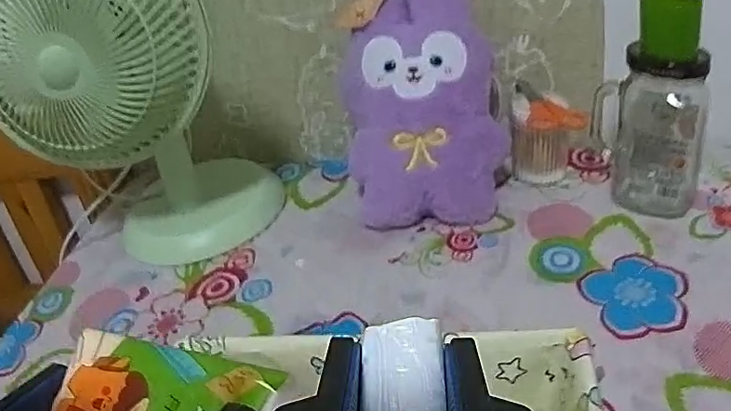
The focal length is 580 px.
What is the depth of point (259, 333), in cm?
40.4
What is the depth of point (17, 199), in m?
0.675
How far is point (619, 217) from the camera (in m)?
0.469
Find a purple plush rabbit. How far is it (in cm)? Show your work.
Position in the image: (428, 152)
Endpoints: (349, 112), (488, 97)
Apparent size = √((488 − 349)² + (112 − 97)²) = 140 px
True size ≈ 12.1 cm
Depth = focal length × true size ÷ apparent size = 580 × 12.1 ÷ 140 = 50.1 cm
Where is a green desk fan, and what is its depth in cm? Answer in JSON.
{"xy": [81, 13], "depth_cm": 33.1}
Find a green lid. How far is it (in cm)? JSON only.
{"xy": [671, 13], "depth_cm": 38.1}
